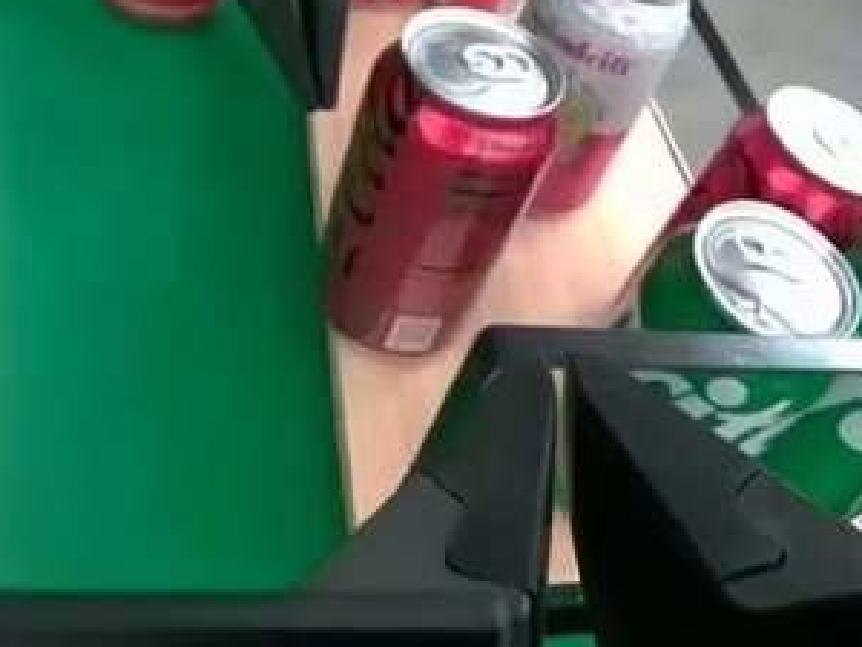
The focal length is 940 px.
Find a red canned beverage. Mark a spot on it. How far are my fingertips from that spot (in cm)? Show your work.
Where the fingertips would meet: pixel (573, 397), depth ≈ 10.9 cm
Red canned beverage: pixel (449, 150), depth ≈ 28.2 cm
Ahead = object depth - fingertip depth = 28.2 - 10.9 = 17.3 cm
Right of the fingertips ≈ -2.1 cm
Down from the fingertips ≈ -4.5 cm
Total distance = √(ahead² + right² + down²) = √(17.3² + (-2.1)² + (-4.5)²) = 18.0 cm
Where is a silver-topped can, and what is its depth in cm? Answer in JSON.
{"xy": [610, 1], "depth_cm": 35.9}
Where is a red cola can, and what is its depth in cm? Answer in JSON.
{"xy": [808, 159], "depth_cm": 31.5}
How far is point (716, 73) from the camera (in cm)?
233.5
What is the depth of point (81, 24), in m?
0.491
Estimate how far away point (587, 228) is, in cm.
44.1
